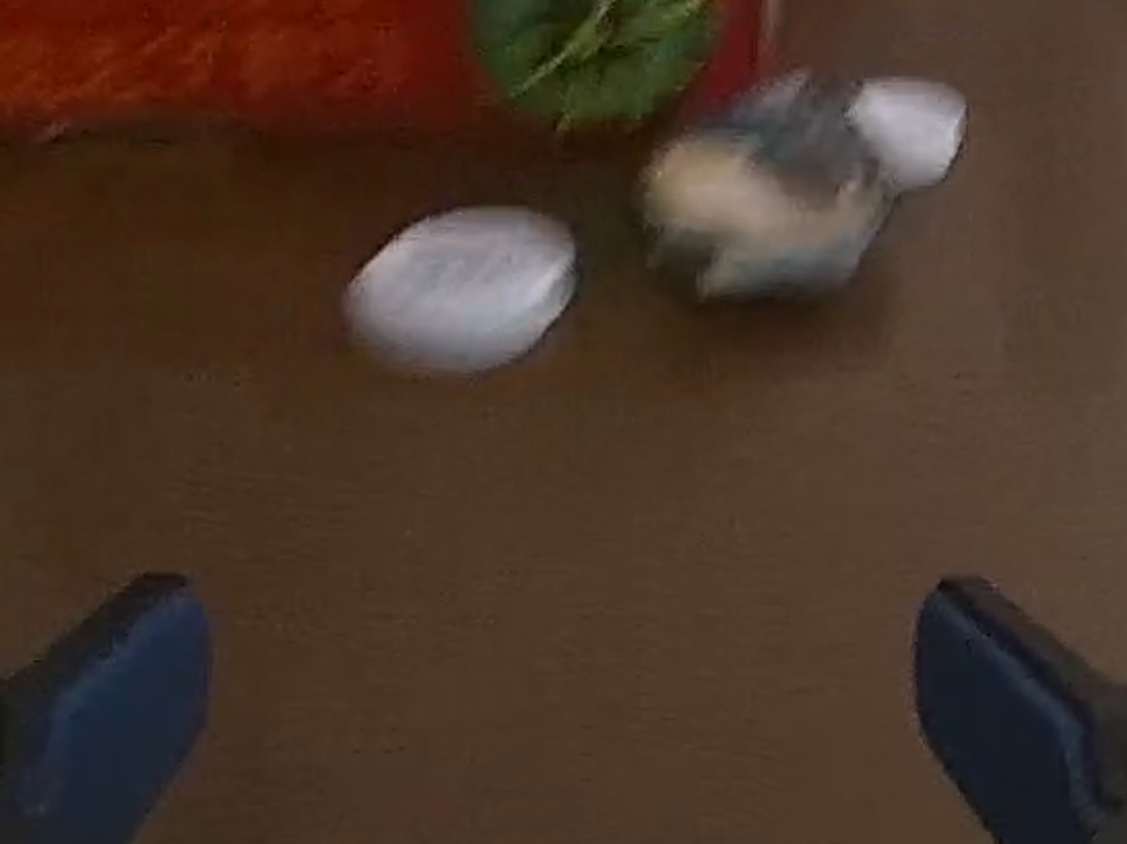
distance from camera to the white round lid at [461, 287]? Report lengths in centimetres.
roughly 29.7 centimetres
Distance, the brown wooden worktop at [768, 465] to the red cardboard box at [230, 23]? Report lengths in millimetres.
roughly 182 millimetres
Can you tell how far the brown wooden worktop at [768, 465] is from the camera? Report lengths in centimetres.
roughly 25.9 centimetres
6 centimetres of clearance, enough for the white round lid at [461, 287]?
yes
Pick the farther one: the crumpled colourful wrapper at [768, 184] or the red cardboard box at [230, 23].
the red cardboard box
